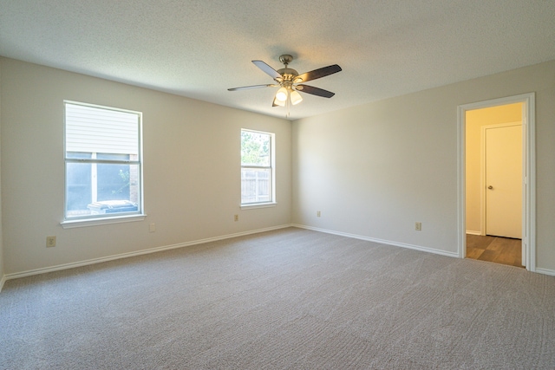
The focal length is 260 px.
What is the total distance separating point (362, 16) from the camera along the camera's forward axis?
7.06 feet

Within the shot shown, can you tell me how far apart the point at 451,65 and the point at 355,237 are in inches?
120

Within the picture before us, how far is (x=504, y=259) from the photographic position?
3631 millimetres

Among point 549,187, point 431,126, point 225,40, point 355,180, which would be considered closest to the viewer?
point 225,40

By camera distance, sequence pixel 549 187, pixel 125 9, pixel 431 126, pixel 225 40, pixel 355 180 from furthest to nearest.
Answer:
pixel 355 180
pixel 431 126
pixel 549 187
pixel 225 40
pixel 125 9

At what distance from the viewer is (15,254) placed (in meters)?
2.97

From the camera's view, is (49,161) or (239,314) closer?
(239,314)

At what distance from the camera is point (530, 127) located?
123 inches

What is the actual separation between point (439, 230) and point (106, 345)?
13.7 feet

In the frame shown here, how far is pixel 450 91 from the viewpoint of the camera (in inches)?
147

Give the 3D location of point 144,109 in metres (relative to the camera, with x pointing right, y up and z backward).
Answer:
(-1.99, 1.13, -3.89)

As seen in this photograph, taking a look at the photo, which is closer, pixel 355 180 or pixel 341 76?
pixel 341 76

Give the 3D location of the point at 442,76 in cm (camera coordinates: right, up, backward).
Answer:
(219, 144, -344)

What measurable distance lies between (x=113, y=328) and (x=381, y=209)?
4.04 meters

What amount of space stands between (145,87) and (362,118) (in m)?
3.62

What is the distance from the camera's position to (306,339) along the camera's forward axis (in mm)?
1838

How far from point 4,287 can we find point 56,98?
2.19 metres

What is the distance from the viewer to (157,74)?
334 cm

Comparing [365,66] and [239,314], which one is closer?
[239,314]

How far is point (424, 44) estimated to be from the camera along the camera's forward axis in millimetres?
2602

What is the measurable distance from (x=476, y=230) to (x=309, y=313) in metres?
4.90

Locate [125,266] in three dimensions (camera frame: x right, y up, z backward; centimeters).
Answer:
(-196, -105, -335)

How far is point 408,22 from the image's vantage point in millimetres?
2227
